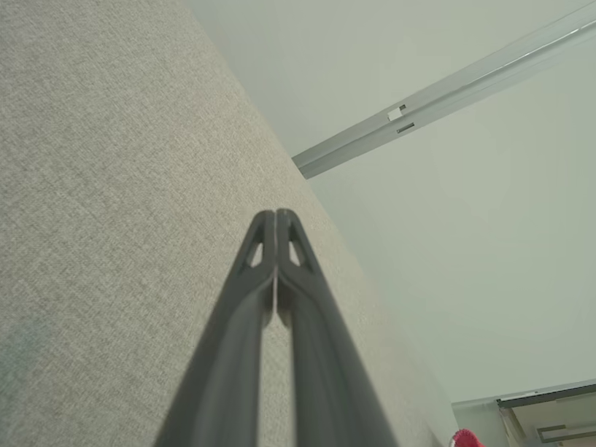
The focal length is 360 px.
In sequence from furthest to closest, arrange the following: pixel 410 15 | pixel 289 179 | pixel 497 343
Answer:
1. pixel 497 343
2. pixel 410 15
3. pixel 289 179

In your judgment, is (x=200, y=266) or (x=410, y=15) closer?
(x=200, y=266)

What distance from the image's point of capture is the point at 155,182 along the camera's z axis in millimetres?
210

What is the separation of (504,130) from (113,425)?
796 mm

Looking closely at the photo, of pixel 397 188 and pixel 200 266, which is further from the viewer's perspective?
pixel 397 188

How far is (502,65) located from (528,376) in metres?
0.97

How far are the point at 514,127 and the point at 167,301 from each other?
0.76 meters

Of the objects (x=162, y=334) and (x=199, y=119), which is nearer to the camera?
(x=162, y=334)

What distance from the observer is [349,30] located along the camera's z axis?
62.6cm

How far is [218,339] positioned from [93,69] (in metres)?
0.21

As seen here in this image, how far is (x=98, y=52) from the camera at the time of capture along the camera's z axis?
8.09 inches

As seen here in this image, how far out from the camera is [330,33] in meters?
0.63

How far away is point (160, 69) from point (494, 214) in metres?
0.80

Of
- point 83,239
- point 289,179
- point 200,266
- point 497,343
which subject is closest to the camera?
point 83,239

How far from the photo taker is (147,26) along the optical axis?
10.34 inches

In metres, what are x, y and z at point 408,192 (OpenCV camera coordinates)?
(0.248, -0.072, 0.822)

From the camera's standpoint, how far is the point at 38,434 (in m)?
0.12

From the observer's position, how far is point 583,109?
2.228ft

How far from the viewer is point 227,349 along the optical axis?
0.06 metres

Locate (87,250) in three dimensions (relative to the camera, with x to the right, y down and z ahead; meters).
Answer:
(-0.098, 0.013, 0.159)

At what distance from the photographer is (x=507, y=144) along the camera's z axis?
0.73m

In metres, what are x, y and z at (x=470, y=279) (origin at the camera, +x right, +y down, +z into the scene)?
(0.435, 0.140, 0.947)

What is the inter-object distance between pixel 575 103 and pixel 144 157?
787 mm
